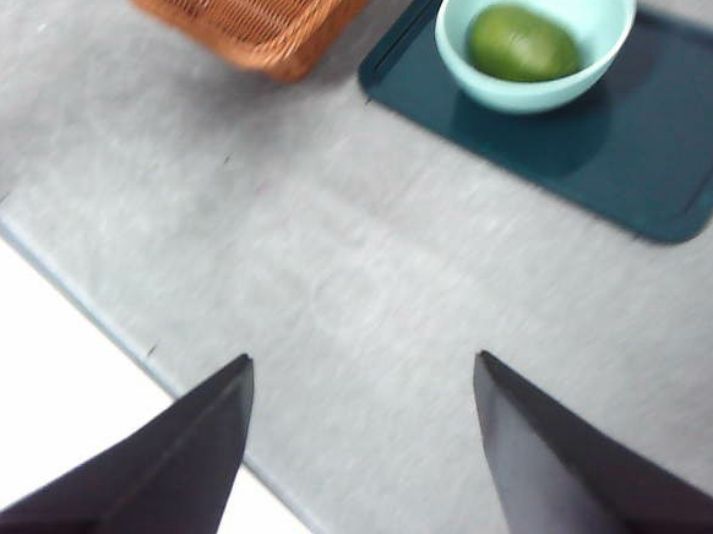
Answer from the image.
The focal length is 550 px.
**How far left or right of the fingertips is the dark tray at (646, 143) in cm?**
right: 18.6

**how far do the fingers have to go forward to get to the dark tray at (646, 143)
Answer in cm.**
25.7

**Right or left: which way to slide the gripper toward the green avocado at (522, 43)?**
right

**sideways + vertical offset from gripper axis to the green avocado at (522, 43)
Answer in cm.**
right: 10.3, up: 6.0

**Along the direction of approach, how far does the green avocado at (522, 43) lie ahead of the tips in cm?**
27.2

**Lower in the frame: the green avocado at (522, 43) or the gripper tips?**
the gripper tips

